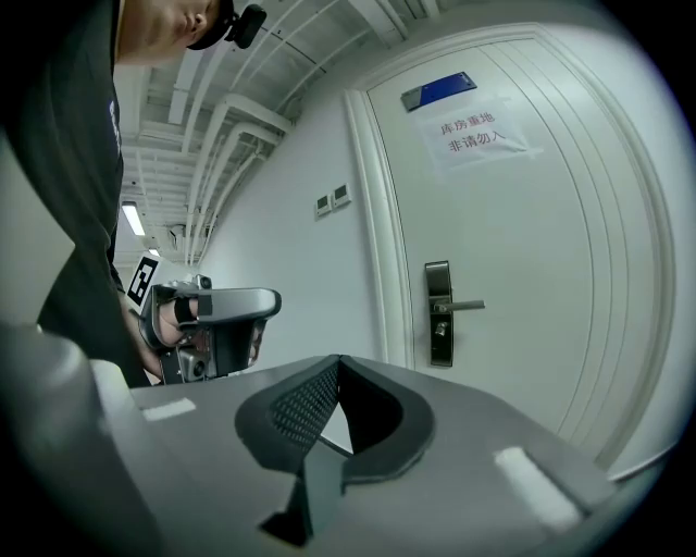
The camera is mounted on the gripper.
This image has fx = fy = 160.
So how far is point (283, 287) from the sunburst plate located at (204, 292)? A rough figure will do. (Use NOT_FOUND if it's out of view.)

NOT_FOUND

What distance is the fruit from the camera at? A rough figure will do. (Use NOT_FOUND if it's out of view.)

NOT_FOUND

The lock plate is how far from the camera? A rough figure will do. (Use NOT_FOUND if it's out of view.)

It's roughly 460 millimeters from the lens.

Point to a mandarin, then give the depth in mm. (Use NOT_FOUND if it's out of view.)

NOT_FOUND

